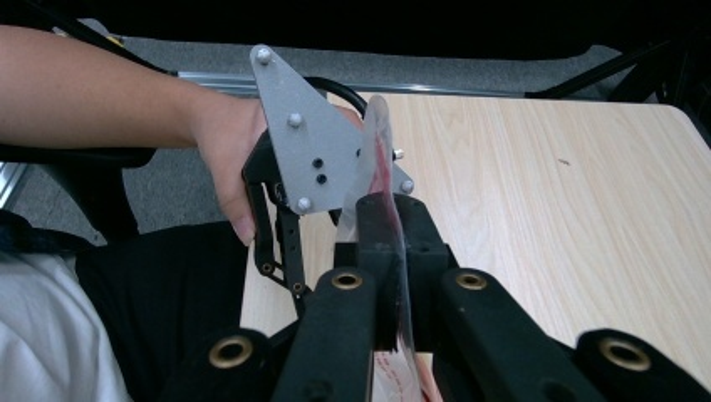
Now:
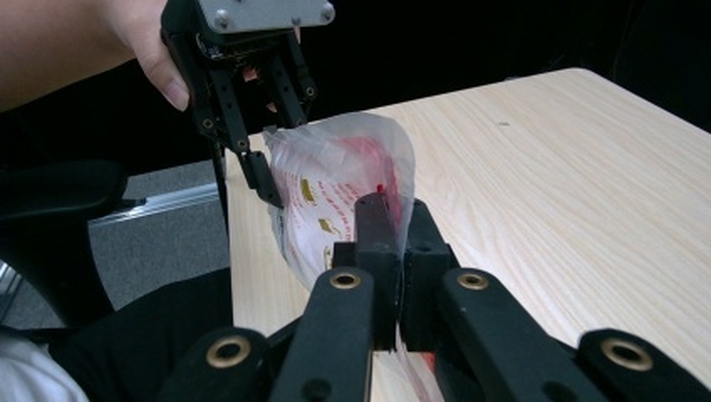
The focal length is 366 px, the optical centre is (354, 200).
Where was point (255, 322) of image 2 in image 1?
[261, 319]
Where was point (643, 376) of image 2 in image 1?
on the gripper
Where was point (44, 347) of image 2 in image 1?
[71, 264]
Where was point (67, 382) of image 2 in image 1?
[92, 315]
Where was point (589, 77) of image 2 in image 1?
[682, 126]
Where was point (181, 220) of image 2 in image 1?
hidden
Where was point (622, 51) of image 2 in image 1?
out of view
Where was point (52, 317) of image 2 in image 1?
hidden
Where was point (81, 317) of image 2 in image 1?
[105, 224]
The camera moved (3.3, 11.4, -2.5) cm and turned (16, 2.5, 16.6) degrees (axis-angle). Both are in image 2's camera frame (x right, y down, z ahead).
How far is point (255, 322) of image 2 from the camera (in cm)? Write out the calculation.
Match in image 1: (261, 319)
Lens distortion: small
Without the rotation = (261, 319) rotated by (-16, -2.5, -16.6) degrees = (289, 478)
Shift in y = 478 - 322 = 156 px
Pixels from centre = 478 - 200 = 278 px
Depth = (focal length · move down - pixels from centre · move ahead) / shift = (366 · 11.4 - 278 · (-2.5)) / 156 = (4172.4 - (-695)) / 156 = 4867.4 / 156 = 31.2 cm
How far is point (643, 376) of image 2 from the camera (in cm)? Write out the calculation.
Match in image 1: it moves with the camera, so can't triangulate
Depth by eye ≈ 5.1 cm
